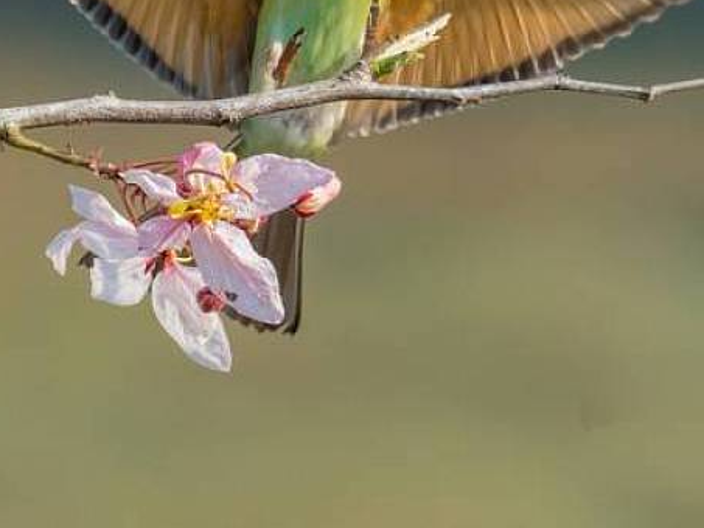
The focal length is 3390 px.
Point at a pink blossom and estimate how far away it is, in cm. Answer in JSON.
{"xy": [193, 239], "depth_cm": 84.1}
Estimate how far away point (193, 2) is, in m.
1.19
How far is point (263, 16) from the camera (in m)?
1.19
